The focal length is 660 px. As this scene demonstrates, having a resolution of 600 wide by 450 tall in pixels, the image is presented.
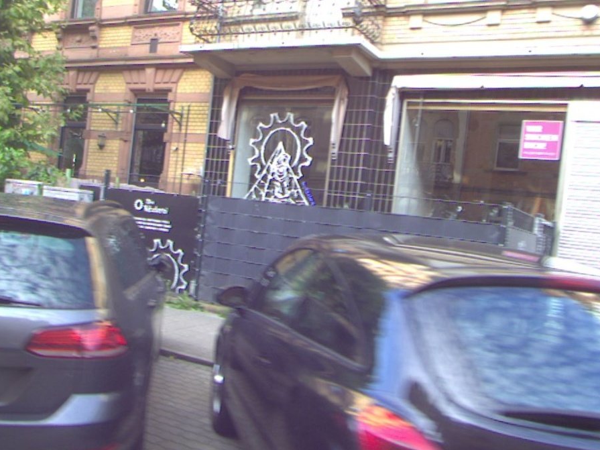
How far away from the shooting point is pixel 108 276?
314cm

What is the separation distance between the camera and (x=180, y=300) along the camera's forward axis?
916cm

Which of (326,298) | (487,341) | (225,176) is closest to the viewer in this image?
(326,298)

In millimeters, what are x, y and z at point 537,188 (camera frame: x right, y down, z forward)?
(5577, -814, 15915)

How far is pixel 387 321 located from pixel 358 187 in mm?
9870

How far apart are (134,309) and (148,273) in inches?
56.7

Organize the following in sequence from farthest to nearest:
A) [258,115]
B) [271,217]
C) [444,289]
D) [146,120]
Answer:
[146,120], [258,115], [271,217], [444,289]

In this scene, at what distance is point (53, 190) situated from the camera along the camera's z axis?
32.8 ft

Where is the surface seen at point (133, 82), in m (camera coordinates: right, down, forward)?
(-3.76, -3.07, 14.82)

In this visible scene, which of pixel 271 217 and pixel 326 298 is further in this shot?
pixel 271 217

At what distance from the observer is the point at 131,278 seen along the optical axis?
3.70 metres

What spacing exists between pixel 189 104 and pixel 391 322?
1251 cm

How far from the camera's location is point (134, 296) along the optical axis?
3.41 metres

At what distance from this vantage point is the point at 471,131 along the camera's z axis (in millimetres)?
15931

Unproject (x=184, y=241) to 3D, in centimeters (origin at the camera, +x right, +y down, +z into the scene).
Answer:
(-165, 22, 926)

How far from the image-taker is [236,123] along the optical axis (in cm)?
1331

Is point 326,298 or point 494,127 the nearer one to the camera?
point 326,298

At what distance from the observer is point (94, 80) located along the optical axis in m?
15.3

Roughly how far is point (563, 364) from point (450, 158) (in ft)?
47.1

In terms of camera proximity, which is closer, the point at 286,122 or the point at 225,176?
the point at 225,176

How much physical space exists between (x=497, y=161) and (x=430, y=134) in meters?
2.35

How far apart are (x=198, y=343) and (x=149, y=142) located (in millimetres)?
13165

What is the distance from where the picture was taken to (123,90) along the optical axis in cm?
1500
